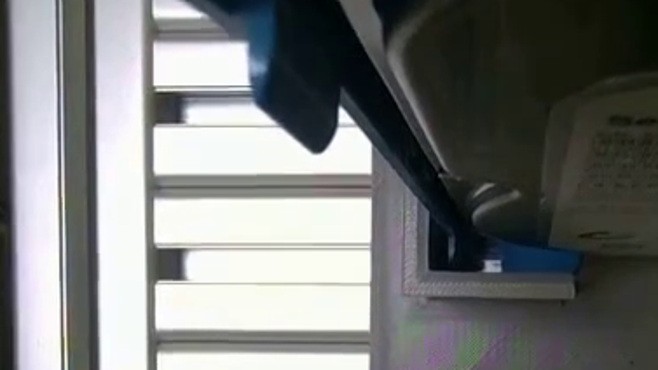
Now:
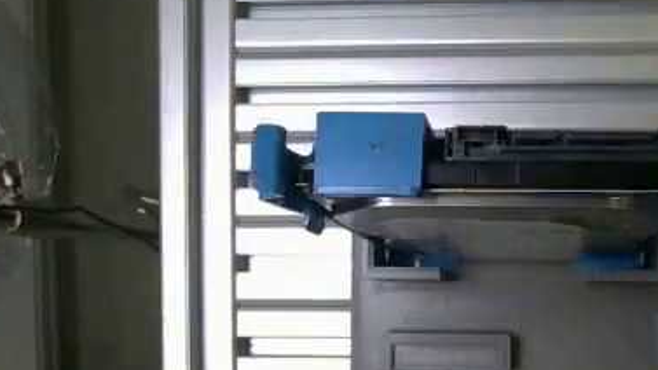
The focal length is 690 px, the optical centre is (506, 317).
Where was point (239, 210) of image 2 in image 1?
[161, 165]
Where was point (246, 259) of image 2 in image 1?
[175, 256]
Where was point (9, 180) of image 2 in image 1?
out of view
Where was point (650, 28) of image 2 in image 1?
out of view
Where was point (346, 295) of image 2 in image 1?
[359, 324]
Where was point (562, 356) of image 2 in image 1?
out of view
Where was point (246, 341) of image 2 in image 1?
out of view
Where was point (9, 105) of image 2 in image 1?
out of view
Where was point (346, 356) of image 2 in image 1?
out of view
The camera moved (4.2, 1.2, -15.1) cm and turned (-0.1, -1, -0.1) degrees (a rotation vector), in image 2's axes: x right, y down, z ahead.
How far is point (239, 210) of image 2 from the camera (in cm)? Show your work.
Same point in image 1: (161, 165)
Lens distortion: small
Corrected for the turn = (161, 165) rotated by (0.1, 1, 0.1) degrees = (176, 164)
Disparity in x = 176 - 239 = -63 px
Pixels from centre = 176 - 506 = -330 px
Depth = (focal length · move right - pixels from centre · move ahead) / disparity = (690 · 4.2 - (-330) · (-15.1)) / (-63) = (2898 - 4983) / (-63) = -2085 / (-63) = 33.1 cm
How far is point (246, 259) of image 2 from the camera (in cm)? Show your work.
Same point in image 1: (175, 256)
Lens distortion: small
Corrected for the turn = (175, 256) rotated by (0.1, 1, 0.1) degrees = (190, 255)
Disparity in x = 190 - 246 = -56 px
Pixels from centre = 190 - 506 = -316 px
Depth = (focal length · move right - pixels from centre · move ahead) / disparity = (690 · 4.2 - (-316) · (-15.1)) / (-56) = (2898 - 4771.6) / (-56) = -1873.6 / (-56) = 33.5 cm
